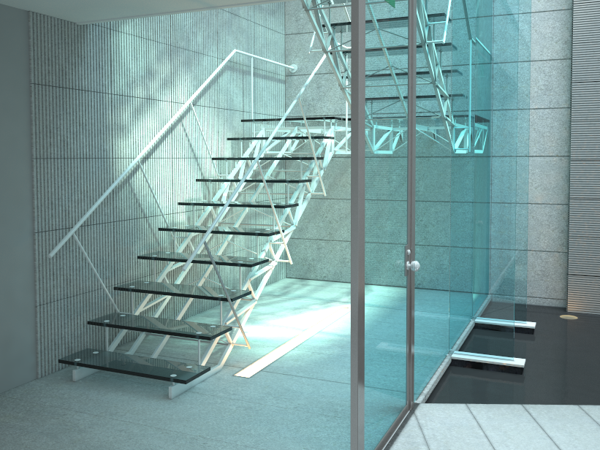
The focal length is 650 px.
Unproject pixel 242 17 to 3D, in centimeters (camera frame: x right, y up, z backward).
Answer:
(-49, 180, -553)

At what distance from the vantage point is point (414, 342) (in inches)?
127

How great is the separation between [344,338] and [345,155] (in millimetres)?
2299

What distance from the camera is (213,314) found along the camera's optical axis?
5046 mm

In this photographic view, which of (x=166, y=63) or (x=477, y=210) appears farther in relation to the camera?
(x=166, y=63)

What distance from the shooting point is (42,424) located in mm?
2975

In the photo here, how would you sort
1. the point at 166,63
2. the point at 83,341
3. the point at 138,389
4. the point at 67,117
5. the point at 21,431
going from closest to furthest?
the point at 21,431 → the point at 138,389 → the point at 67,117 → the point at 83,341 → the point at 166,63

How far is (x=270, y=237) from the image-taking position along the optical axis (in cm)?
428

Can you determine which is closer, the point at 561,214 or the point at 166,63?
the point at 166,63

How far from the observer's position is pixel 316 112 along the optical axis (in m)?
6.26

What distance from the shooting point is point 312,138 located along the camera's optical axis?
4.86 metres

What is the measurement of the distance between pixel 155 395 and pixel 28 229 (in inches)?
44.2

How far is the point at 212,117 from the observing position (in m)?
5.13

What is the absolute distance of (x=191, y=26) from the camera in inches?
189

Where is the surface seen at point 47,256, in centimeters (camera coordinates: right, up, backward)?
(-141, -18, -359)

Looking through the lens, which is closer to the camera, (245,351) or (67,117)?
(67,117)

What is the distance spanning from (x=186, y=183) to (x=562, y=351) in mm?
2853

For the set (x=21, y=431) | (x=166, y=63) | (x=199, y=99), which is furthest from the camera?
(x=199, y=99)

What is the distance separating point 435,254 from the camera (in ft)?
11.9

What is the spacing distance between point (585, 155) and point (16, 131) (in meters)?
4.21

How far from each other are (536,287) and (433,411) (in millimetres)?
2871

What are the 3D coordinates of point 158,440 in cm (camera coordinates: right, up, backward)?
(-61, -92, -282)

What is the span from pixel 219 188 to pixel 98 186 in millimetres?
1455
